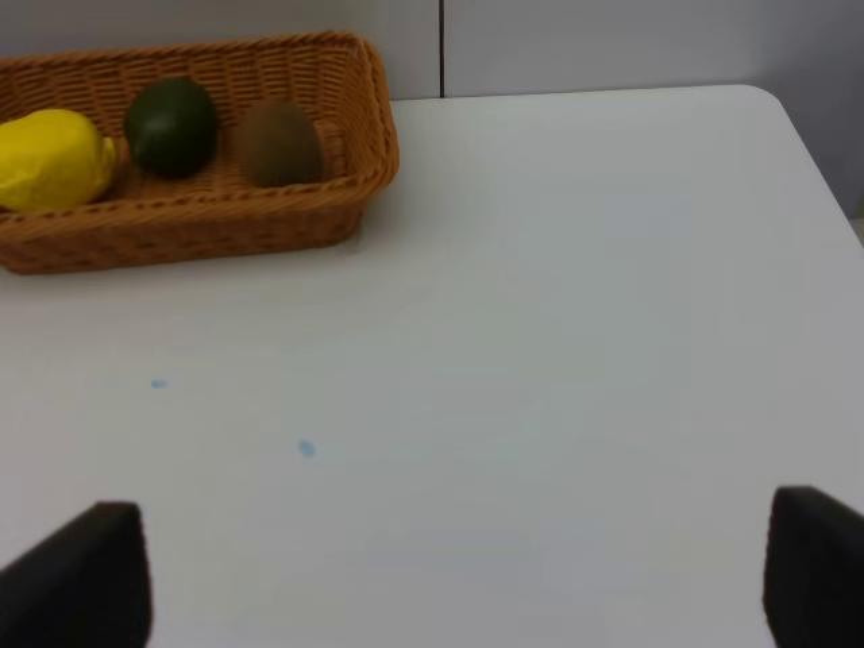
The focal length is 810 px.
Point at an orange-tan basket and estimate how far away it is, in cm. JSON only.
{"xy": [151, 219], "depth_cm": 47.9}
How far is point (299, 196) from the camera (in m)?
0.49
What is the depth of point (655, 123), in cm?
66.1
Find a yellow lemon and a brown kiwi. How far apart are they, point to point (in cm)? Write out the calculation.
Yellow lemon: pixel (58, 162), depth ≈ 52.1 cm
Brown kiwi: pixel (277, 138), depth ≈ 53.4 cm
Offset in the image plane ≈ 13.7 cm
Depth offset = 53.4 - 52.1 = 1.3 cm
Straight-line distance = √(offset in the image plane² + depth offset²) = √(13.7² + 1.3²) = 13.8 cm
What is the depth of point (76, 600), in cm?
9.8
